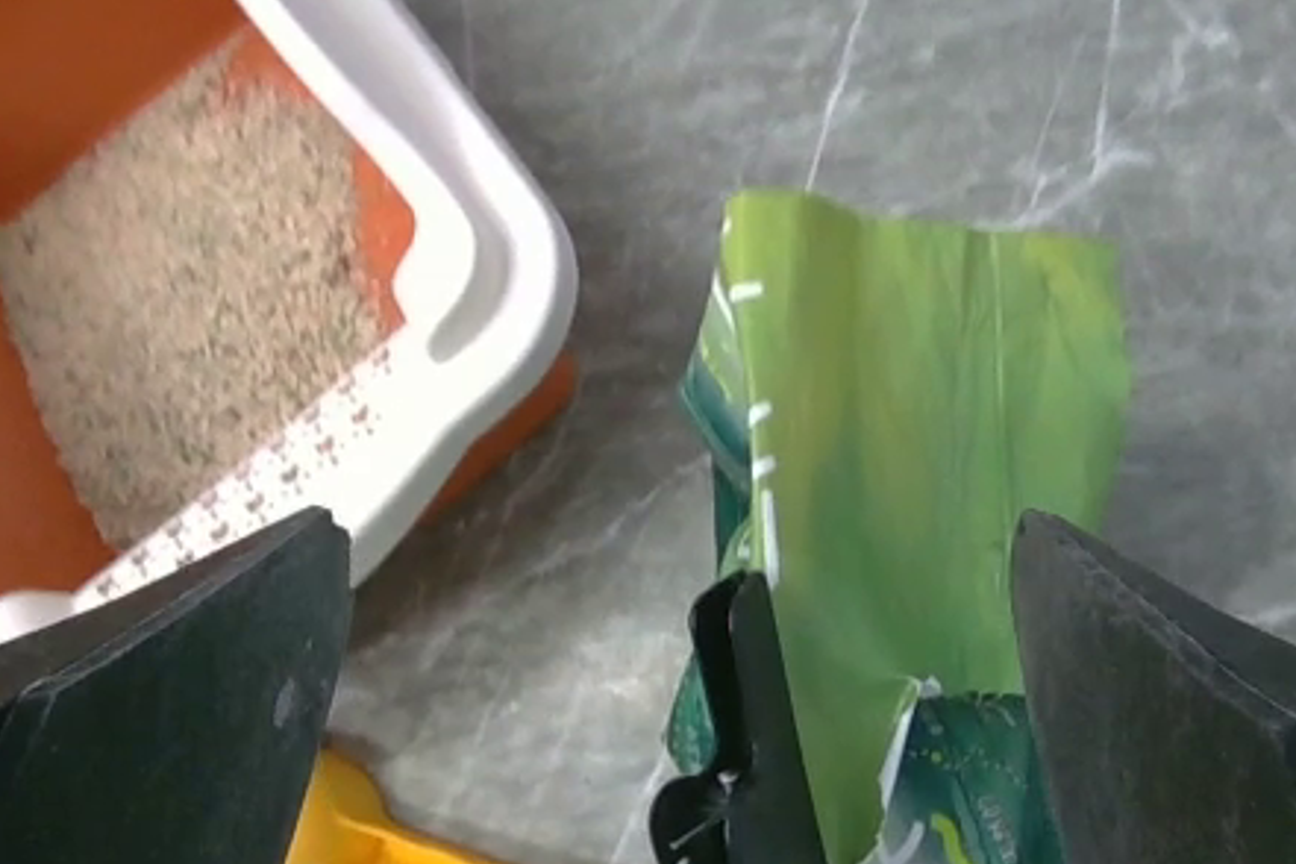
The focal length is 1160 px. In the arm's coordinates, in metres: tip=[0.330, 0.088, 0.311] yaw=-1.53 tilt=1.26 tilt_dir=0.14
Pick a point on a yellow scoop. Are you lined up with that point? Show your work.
Yellow scoop: pixel (348, 844)
Where the gripper would land if it went straight down: (859, 663)
Gap right in the picture: about -0.228 m
Gap up in the picture: about -0.042 m
Picture right, in the arm's axes = (cos(yaw), sin(yaw)) = (cos(-1.53), sin(-1.53)) = (0.041, -0.999)
Picture up, in the arm's axes = (-sin(yaw), cos(yaw)) = (0.999, 0.041)
Move = gap right * picture right + gap up * picture up = -0.228 * (0.041, -0.999) + (-0.042) * (0.999, 0.041) = (-0.051, 0.226) m
New position = tip + move = (0.330, 0.088) + (-0.051, 0.226) = (0.279, 0.314) m
Distance to move = sqrt((-0.051)^2 + 0.226^2) = 0.232 m
Lined up (within 0.02 m)? 0.232 >= 0.02, so no
